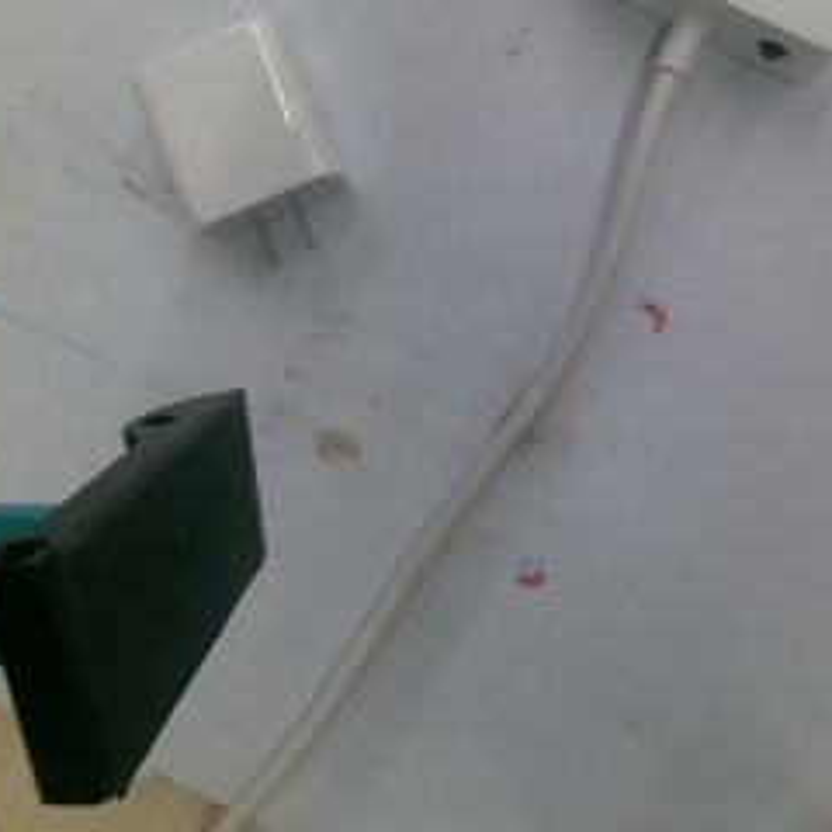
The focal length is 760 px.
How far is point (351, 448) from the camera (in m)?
0.252
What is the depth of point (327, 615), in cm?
26.0
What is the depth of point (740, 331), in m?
0.241
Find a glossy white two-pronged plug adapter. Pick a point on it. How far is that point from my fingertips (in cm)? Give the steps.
Where the fingertips would meet: pixel (584, 466), depth ≈ 11.4 cm
Glossy white two-pronged plug adapter: pixel (227, 95), depth ≈ 21.2 cm
Ahead = object depth - fingertip depth = 21.2 - 11.4 = 9.8 cm
Right of the fingertips ≈ -9.3 cm
Down from the fingertips ≈ -9.9 cm
Straight-line distance = √(ahead² + right² + down²) = √(9.8² + (-9.3)² + (-9.9)²) = 16.7 cm
